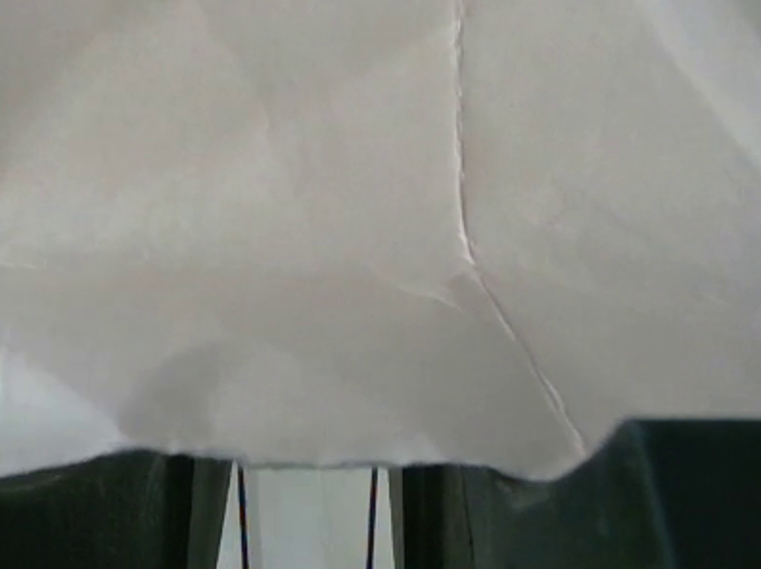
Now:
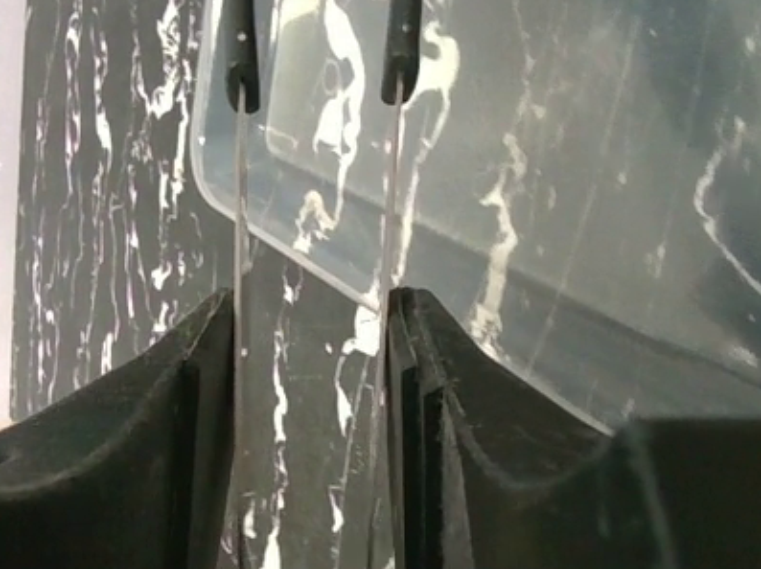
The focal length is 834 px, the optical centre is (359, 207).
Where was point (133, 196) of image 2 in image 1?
out of view
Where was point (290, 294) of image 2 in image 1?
out of view
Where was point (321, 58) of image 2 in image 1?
out of view
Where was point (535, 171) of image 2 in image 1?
out of view
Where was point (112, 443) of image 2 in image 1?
on the gripper
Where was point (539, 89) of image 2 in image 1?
out of view
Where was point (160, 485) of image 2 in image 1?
on the gripper
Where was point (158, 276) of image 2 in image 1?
out of view
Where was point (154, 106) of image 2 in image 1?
out of view
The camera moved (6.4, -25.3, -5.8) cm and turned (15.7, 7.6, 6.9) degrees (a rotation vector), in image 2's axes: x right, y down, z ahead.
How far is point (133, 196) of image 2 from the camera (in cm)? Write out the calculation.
Match in image 1: out of view, so can't triangulate
Depth ≈ 39.7 cm
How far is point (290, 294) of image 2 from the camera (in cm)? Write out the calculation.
Match in image 1: out of view, so can't triangulate
Depth ≈ 27.5 cm
